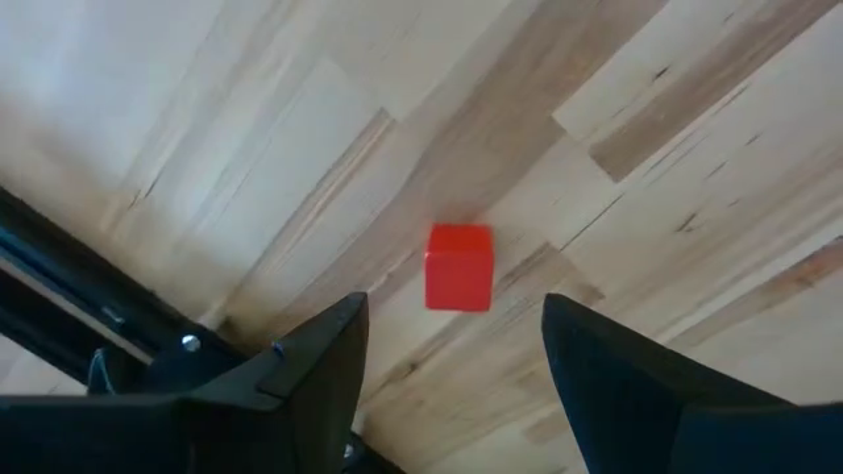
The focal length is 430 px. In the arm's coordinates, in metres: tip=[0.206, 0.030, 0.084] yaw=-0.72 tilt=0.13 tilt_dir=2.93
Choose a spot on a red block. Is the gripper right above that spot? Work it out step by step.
Red block: pixel (460, 267)
Where the gripper would land: (470, 202)
Error right in the image ≈ -0.003 m
Error up in the image ≈ -0.021 m
Image right, in the arm's axes = (cos(yaw), sin(yaw)) = (cos(-0.72), sin(-0.72)) = (0.752, -0.659)
Image up, in the arm's axes = (-sin(yaw), cos(yaw)) = (0.659, 0.752)
Move = error right * image right + error up * image up = -0.003 * (0.752, -0.659) + (-0.021) * (0.659, 0.752) = (-0.016, -0.014) m
Goal = tip + move = (0.206, 0.030) + (-0.016, -0.014) = (0.190, 0.016) m
Distance to move = sqrt((-0.016)^2 + (-0.014)^2) = 0.021 m
Lined up (within 0.02 m)? 0.021 >= 0.02, so no
